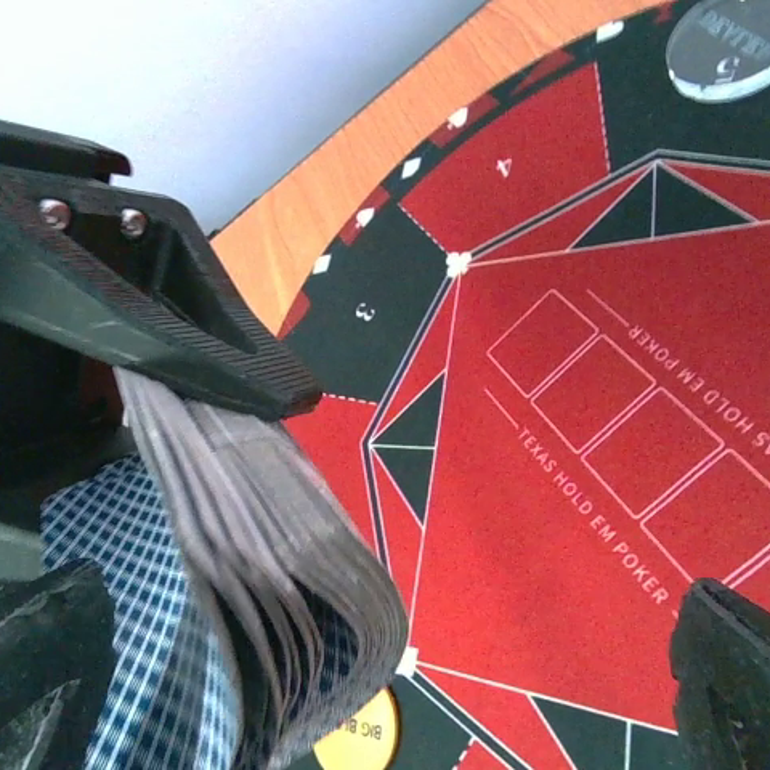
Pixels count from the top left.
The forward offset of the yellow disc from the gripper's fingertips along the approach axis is 0.104 m.
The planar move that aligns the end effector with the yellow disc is 0.015 m to the left and 0.204 m down.
